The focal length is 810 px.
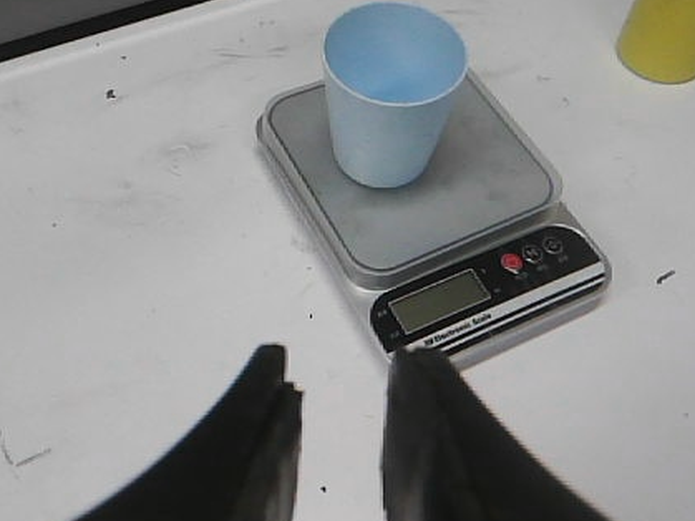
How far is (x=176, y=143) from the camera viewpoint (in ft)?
1.71

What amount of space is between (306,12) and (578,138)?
0.22 m

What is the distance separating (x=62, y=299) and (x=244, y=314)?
101 millimetres

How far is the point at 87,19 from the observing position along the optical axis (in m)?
0.57

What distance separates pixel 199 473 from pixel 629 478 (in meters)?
0.38

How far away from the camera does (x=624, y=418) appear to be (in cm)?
43.3

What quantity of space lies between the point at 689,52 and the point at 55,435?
0.46 m

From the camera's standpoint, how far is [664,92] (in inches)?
22.44

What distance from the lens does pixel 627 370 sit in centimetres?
44.8

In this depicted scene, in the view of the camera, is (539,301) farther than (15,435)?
Yes

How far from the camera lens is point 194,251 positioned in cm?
47.7

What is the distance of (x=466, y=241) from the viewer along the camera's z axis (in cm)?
44.9

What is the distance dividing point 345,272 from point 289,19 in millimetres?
238

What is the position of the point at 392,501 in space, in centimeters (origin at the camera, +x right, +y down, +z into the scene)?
(0.7, 3.5, 12.1)

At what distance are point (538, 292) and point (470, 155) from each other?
92 millimetres

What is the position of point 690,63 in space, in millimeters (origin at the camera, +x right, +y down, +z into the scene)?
(239, -137, 561)

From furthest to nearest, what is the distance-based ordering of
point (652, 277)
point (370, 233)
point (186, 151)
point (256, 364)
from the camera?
point (186, 151)
point (652, 277)
point (370, 233)
point (256, 364)

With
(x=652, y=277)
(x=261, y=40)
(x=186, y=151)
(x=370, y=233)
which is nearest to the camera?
(x=370, y=233)

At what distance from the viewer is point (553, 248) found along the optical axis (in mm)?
464

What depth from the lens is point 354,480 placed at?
0.41 meters

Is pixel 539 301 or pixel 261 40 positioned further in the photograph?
pixel 261 40

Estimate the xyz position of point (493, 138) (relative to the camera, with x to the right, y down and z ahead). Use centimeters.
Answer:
(8.8, -7.4, 48.9)

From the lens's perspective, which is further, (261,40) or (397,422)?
(261,40)
